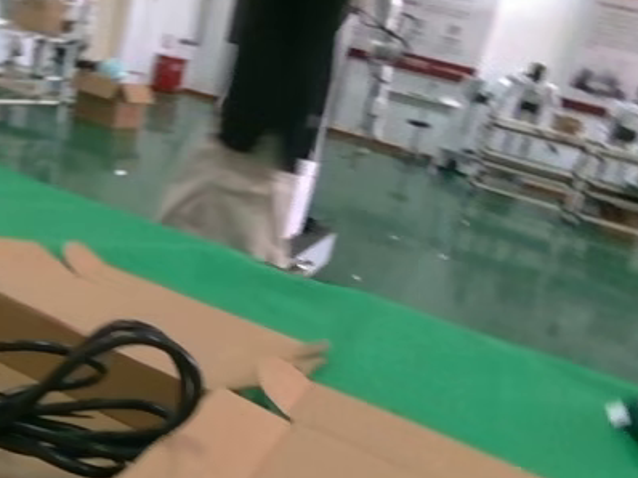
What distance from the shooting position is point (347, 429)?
0.397 metres

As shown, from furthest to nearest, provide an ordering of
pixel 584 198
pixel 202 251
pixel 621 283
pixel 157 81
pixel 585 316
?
pixel 157 81 > pixel 584 198 > pixel 621 283 > pixel 585 316 > pixel 202 251

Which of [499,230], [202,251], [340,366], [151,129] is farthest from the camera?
[151,129]

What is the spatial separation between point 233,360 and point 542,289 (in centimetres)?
378.5

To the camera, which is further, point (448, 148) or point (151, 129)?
point (448, 148)

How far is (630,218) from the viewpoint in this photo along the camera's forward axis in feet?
19.973

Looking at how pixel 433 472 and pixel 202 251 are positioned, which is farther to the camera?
pixel 202 251

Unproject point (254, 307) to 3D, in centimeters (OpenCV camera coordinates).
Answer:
(-7.0, 7.3, 67.3)

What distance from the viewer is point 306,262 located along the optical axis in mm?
2650

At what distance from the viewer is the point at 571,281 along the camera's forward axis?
4.273 m

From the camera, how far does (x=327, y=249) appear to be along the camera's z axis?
114.27 inches

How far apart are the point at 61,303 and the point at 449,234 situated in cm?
429.1

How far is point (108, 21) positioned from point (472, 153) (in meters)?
3.938

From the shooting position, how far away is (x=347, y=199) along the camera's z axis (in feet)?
15.991

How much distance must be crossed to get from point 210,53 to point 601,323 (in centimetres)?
515.4

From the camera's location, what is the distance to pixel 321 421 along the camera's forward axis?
0.396m

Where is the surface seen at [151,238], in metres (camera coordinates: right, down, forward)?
(-0.214, -0.001, 0.787)

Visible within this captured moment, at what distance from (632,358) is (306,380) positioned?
3265 mm

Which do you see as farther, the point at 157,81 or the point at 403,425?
the point at 157,81

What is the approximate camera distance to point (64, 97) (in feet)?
18.007

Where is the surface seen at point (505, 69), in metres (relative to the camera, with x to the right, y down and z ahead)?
(1.859, -1.695, 6.444)

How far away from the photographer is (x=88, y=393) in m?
0.434

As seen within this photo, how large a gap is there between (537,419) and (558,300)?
3.464 m
